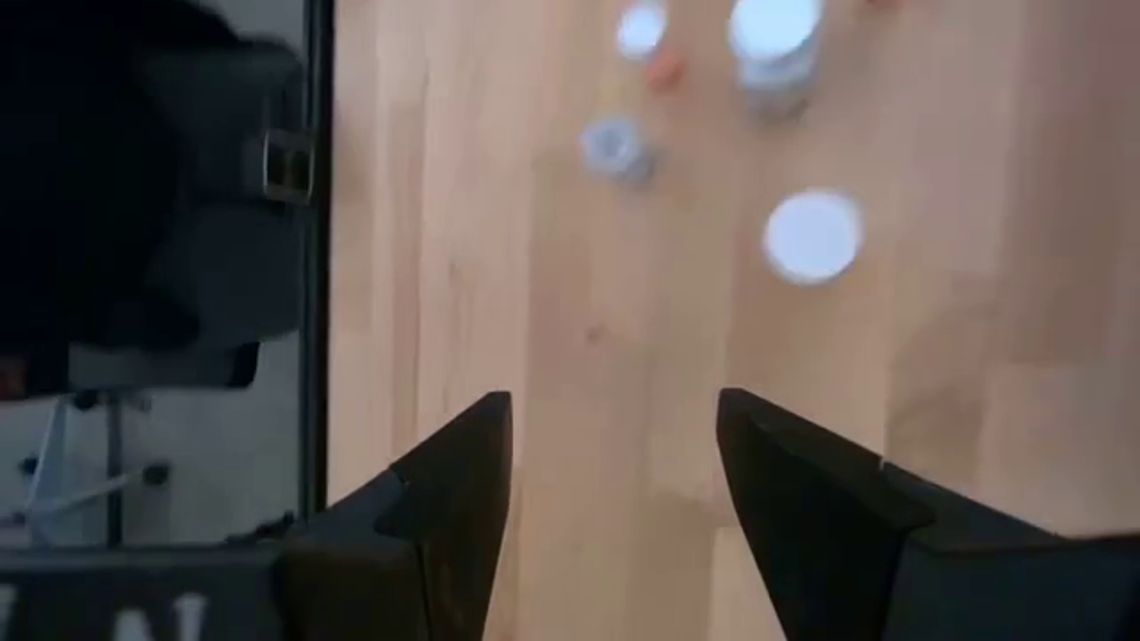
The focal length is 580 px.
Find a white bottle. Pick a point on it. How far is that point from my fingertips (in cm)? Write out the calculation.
Where the fingertips would meet: pixel (622, 419), depth ≈ 10.9 cm
White bottle: pixel (773, 25), depth ≈ 27.1 cm
Ahead = object depth − fingertip depth = 27.1 − 10.9 = 16.2 cm
Right of the fingertips ≈ 8.8 cm
Down from the fingertips ≈ -15.8 cm
Straight-line distance = √(ahead² + right² + down²) = √(16.2² + 8.8² + (-15.8)²) = 24.3 cm
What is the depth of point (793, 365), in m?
0.35
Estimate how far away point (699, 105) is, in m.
0.37
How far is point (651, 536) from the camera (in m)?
0.39
